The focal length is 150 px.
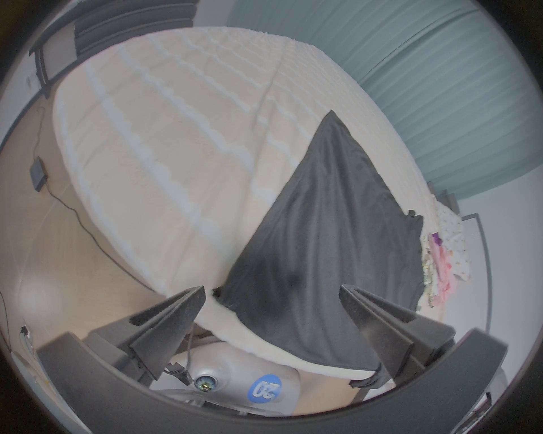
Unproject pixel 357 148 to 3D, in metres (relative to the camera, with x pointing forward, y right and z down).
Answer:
(0.286, 0.197, -0.156)

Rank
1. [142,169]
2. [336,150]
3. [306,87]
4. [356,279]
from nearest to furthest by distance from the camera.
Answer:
[142,169]
[356,279]
[336,150]
[306,87]

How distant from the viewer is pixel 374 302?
0.061 m

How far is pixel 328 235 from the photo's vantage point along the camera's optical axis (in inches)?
7.24

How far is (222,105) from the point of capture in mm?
171

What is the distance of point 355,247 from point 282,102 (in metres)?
0.277

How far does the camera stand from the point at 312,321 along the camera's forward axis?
0.473 feet

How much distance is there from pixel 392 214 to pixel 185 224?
1.374 ft

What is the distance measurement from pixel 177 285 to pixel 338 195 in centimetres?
23.4

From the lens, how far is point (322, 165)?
214 millimetres

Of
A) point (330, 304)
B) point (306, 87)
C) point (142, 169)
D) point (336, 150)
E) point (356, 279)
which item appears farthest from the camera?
point (306, 87)

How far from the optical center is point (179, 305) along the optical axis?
6.3cm

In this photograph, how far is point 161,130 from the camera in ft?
0.417

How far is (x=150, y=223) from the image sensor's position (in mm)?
111

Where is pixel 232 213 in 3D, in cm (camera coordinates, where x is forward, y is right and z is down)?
(14.2, -3.7, -0.4)

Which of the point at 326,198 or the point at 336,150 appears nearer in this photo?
the point at 326,198

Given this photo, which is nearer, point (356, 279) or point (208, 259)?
point (208, 259)

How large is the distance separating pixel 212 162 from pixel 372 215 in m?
0.283

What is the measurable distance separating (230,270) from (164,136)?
15.9 centimetres

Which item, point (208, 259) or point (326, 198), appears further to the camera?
point (326, 198)

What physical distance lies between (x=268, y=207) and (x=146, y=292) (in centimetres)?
15.9

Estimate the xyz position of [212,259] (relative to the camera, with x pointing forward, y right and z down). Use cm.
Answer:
(12.5, -5.2, 3.8)

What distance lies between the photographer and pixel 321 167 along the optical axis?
0.211 m
